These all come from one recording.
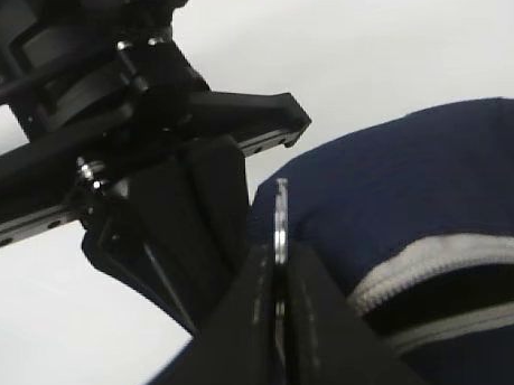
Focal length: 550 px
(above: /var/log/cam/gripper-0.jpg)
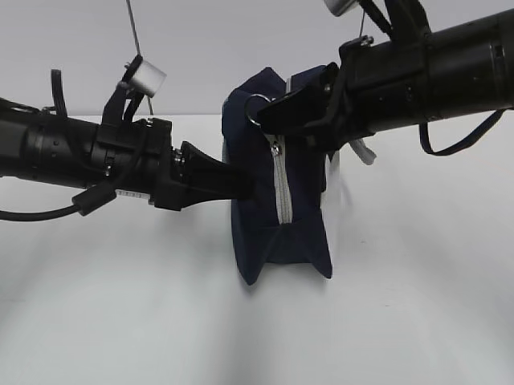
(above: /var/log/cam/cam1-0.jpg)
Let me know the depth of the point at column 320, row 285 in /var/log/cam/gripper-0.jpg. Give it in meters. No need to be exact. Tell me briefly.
About 0.10 m from the camera.
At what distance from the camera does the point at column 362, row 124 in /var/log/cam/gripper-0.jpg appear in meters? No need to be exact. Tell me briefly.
0.51 m or so.
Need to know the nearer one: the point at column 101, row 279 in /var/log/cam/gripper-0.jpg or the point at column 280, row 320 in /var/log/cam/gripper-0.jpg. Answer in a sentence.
The point at column 280, row 320 in /var/log/cam/gripper-0.jpg is nearer.
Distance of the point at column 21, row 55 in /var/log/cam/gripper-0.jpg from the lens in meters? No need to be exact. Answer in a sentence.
I'd say 0.19 m.
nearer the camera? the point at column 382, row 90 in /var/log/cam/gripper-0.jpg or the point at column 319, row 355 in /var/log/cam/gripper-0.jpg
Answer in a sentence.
The closer one is the point at column 319, row 355 in /var/log/cam/gripper-0.jpg.
